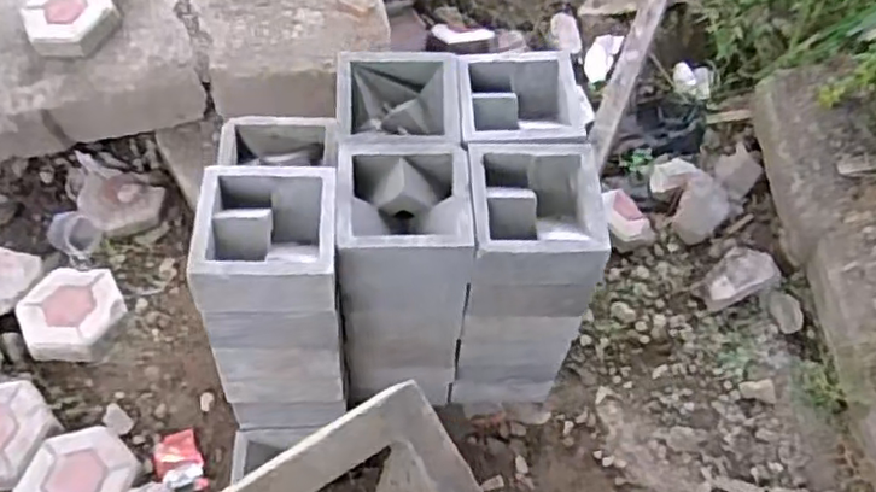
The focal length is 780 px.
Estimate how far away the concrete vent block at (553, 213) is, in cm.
122.9
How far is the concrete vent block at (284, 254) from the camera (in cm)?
115.4
